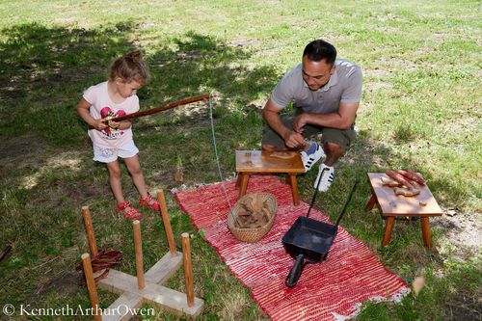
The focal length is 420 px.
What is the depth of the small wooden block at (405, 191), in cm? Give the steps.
Endpoints: (394, 191), (419, 193)
Actual span ~ 27.8 cm
Span in the image = sqrt((419 - 394)**2 + (193 - 191)**2) = 25 px
Depth = focal length * actual span / span in the image = 420 * 27.8 / 25 = 467.0 cm
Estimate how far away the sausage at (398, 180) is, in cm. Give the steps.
Endpoints: (385, 174), (416, 182)
Actual span ~ 34.7 cm
Span in the image = sqrt((416 - 385)**2 + (182 - 174)**2) = 32 px
Depth = focal length * actual span / span in the image = 420 * 34.7 / 32 = 455.4 cm
